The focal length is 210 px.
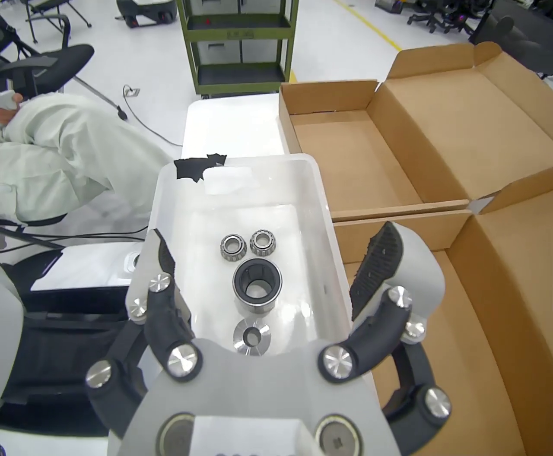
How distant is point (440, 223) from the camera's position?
0.844ft

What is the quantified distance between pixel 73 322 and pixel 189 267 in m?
0.458

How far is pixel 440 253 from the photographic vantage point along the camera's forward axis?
0.293 meters

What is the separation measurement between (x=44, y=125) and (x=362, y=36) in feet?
10.599

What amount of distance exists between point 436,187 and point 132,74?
2437 millimetres

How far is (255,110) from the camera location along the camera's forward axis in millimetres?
476

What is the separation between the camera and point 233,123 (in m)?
0.454

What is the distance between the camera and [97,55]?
2.007m

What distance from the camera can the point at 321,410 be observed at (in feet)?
0.162

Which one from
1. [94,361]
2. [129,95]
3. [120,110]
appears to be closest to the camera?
[94,361]

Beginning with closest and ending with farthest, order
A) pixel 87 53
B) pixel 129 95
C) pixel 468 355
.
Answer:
pixel 468 355 → pixel 87 53 → pixel 129 95

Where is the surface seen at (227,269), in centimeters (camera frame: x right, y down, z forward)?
(-6.0, 6.9, 29.0)

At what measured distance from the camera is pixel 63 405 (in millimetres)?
398

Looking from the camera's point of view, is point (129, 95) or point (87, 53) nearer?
point (87, 53)

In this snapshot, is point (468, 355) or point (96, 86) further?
point (96, 86)

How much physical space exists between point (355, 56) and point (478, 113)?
236.3cm

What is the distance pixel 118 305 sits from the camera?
1.844ft

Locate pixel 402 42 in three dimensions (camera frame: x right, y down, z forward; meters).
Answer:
(1.626, -2.169, 2.339)

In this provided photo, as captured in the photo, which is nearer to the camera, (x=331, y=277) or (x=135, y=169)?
(x=331, y=277)

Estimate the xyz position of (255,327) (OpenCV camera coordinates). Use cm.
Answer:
(-1.4, 11.0, 21.0)

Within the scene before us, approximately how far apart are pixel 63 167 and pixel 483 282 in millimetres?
879

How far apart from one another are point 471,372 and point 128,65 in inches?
110.97

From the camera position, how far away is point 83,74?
70.56 inches
